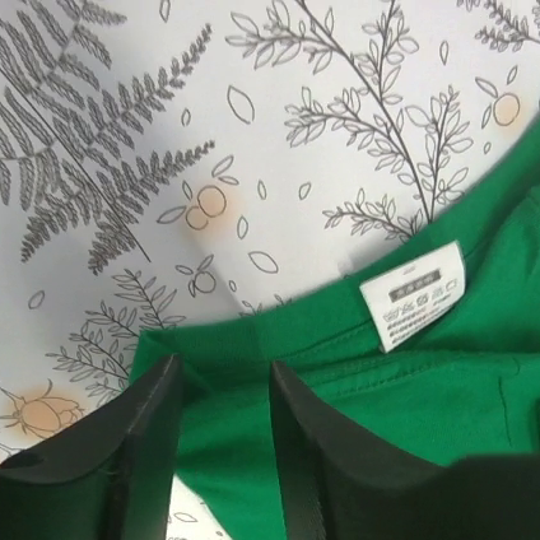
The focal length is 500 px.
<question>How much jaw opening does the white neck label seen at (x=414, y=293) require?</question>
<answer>3.3cm</answer>
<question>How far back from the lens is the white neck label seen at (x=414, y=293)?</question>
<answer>15.3cm</answer>
